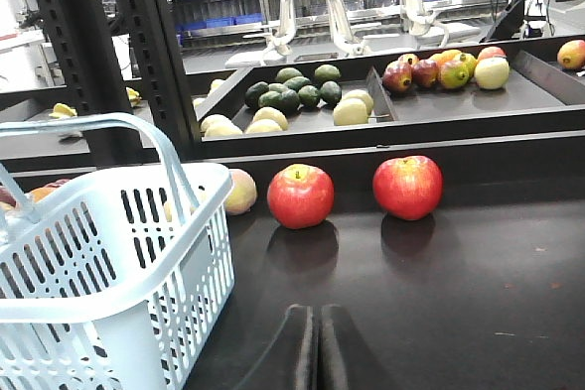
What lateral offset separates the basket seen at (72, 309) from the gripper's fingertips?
16.3 centimeters left
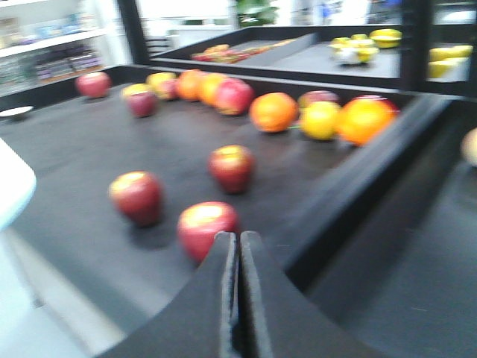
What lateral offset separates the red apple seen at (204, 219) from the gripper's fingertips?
3.6 centimeters left
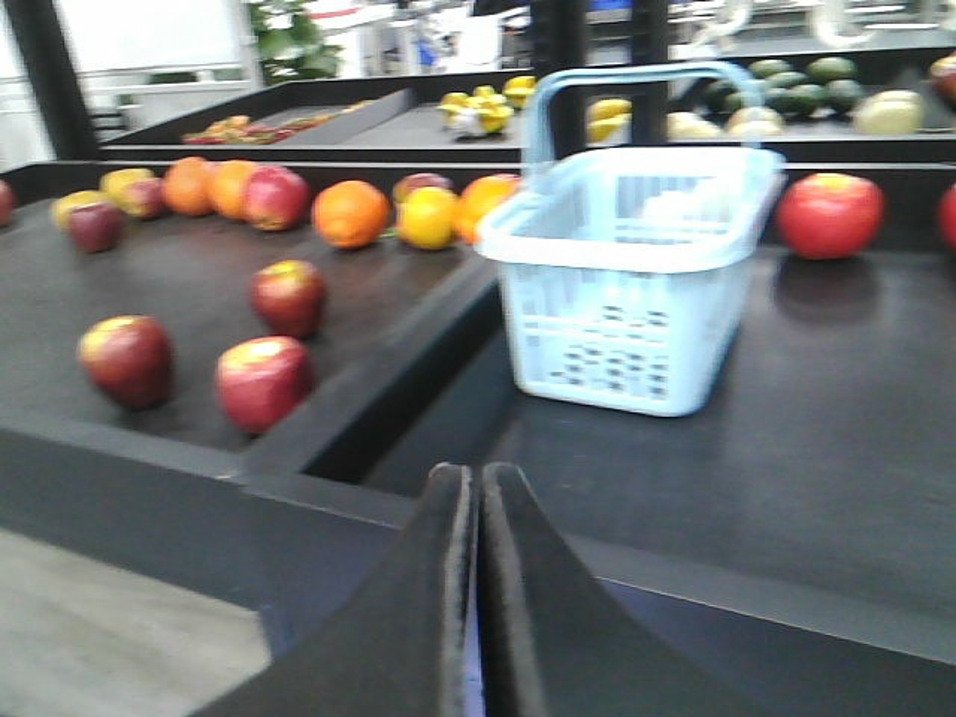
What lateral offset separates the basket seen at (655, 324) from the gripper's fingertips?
13.6 centimeters right
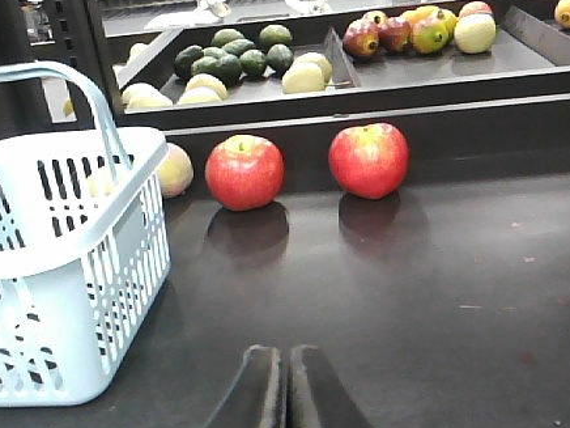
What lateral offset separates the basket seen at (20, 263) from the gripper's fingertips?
16.8 centimeters left
